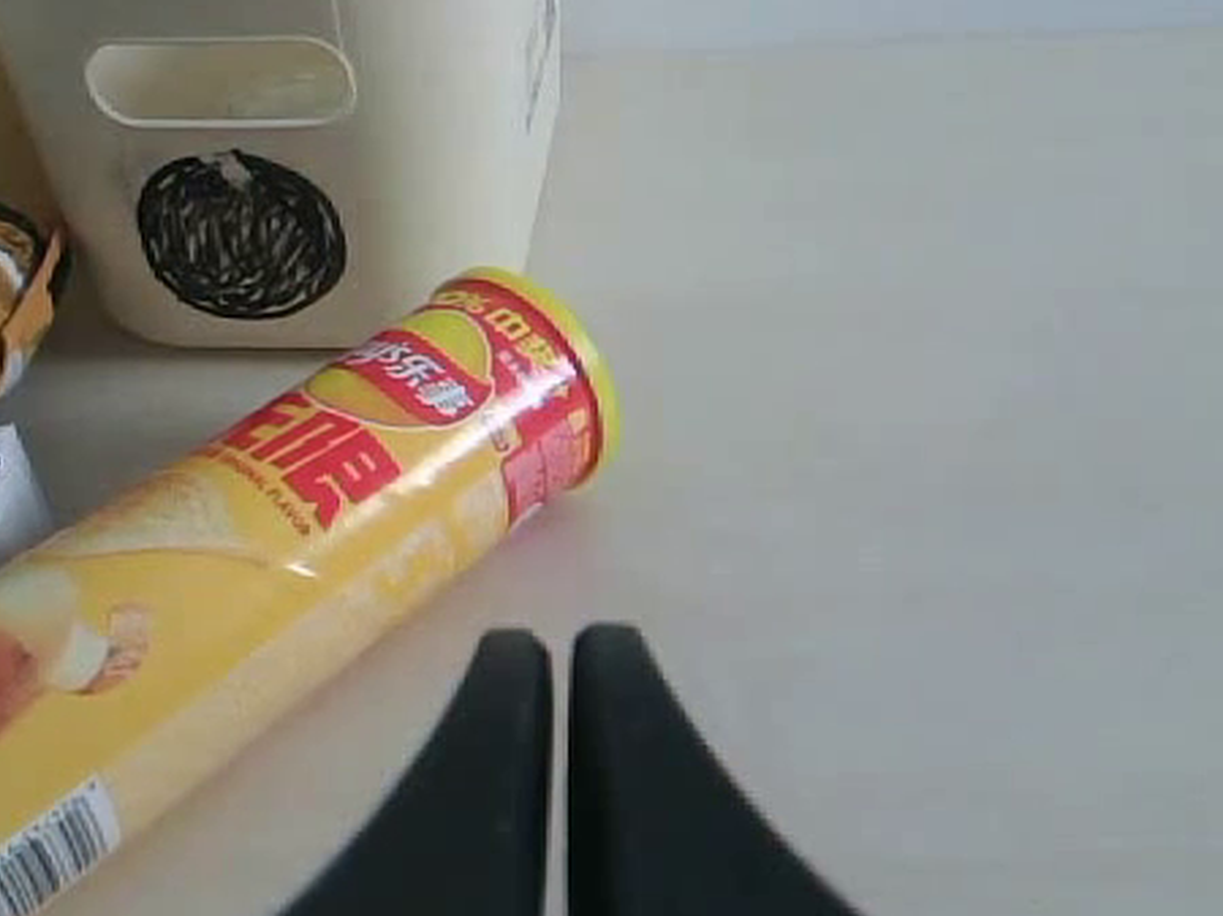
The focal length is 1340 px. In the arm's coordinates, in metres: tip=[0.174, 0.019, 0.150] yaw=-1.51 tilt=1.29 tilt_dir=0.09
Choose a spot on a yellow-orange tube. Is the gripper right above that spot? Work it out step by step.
Yellow-orange tube: pixel (226, 585)
Where the gripper would land: below the picture
Offset right in the picture ~ -0.081 m
Offset up in the picture ~ 0.129 m
Picture right, in the arm's axes = (cos(yaw), sin(yaw)) = (cos(-1.51), sin(-1.51)) = (0.061, -0.998)
Picture up, in the arm's axes = (-sin(yaw), cos(yaw)) = (0.998, 0.061)
Move = offset right * picture right + offset up * picture up = -0.081 * (0.061, -0.998) + 0.129 * (0.998, 0.061) = (0.124, 0.089) m
New position = tip + move = (0.174, 0.019) + (0.124, 0.089) = (0.298, 0.108) m
Distance to move = sqrt(0.124**2 + 0.089**2) = 0.153 m
Lined up (within 0.02 m)? 0.153 >= 0.02, so no
